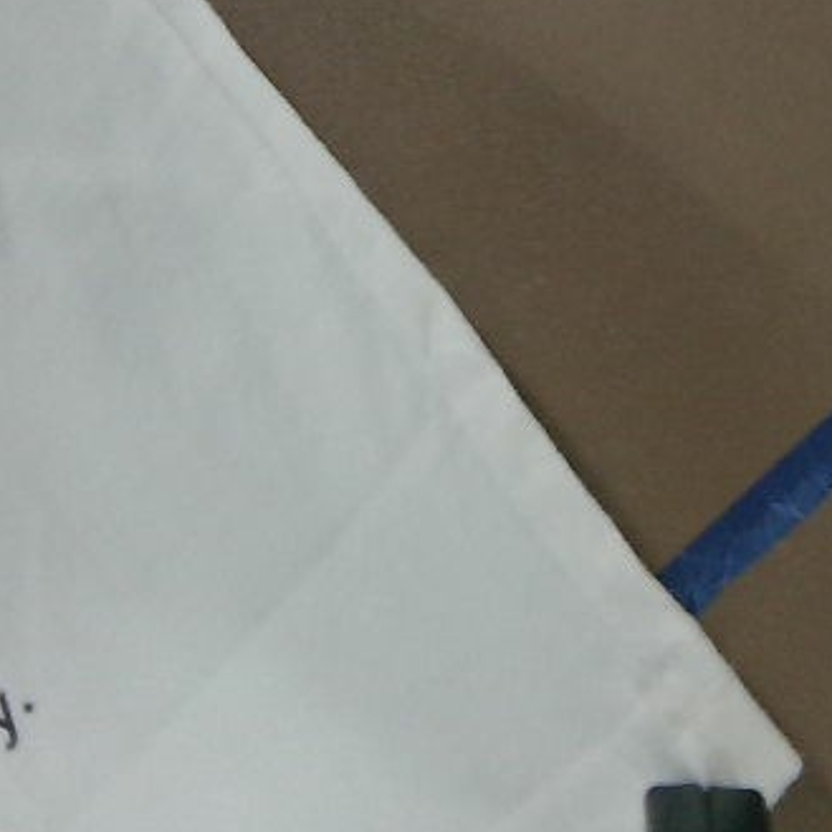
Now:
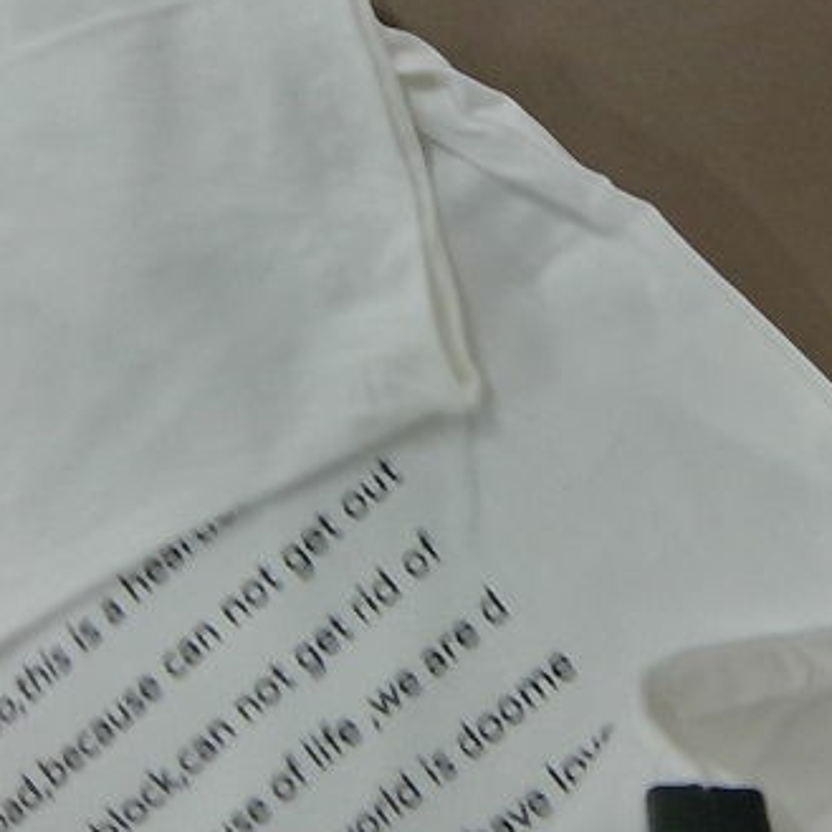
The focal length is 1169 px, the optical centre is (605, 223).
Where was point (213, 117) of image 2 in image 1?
out of view
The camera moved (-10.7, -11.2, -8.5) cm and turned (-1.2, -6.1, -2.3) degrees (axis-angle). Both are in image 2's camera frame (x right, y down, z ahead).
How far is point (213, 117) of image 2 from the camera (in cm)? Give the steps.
Match in image 1: out of view, so can't triangulate
Depth ≈ 31.7 cm
